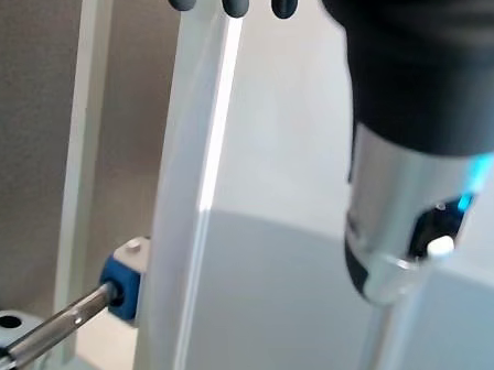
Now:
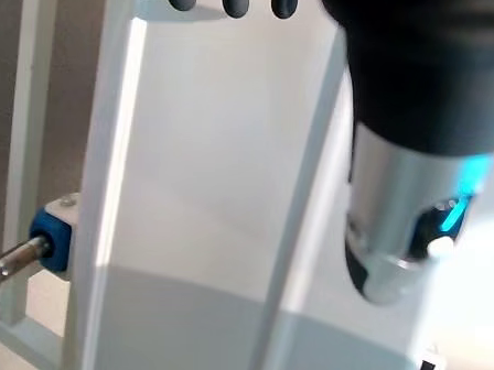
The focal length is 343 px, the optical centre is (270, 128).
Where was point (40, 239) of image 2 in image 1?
[109, 285]
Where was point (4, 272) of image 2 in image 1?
[77, 320]
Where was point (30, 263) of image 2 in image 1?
[100, 311]
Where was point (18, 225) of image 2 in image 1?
[70, 261]
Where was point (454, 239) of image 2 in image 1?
on the gripper
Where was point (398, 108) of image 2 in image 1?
on the gripper
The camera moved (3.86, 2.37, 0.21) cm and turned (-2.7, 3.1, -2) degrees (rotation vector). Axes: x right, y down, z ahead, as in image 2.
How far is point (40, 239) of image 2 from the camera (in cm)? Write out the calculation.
Match in image 1: (109, 285)
Lens distortion: small
Corrected for the turn = (109, 285) rotated by (2.7, -3.1, 2) degrees = (84, 264)
Parallax in x = 84 - 40 = 44 px
Pixels from centre = 84 - 270 = -186 px
Depth = (focal length * move right - pixels from centre * move ahead) / parallax = (343 * 3.86 - (-186) * 0.21) / 44 = (1323.98 - (-39.06)) / 44 = 1363.04 / 44 = 31.0 cm
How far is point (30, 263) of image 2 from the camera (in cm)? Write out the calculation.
Match in image 1: (100, 311)
Lens distortion: small
Corrected for the turn = (100, 311) rotated by (2.7, -3.1, 2) degrees = (74, 289)
Parallax in x = 74 - 30 = 44 px
Pixels from centre = 74 - 270 = -196 px
Depth = (focal length * move right - pixels from centre * move ahead) / parallax = (343 * 3.86 - (-196) * 0.21) / 44 = (1323.98 - (-41.16)) / 44 = 1365.14 / 44 = 31.0 cm
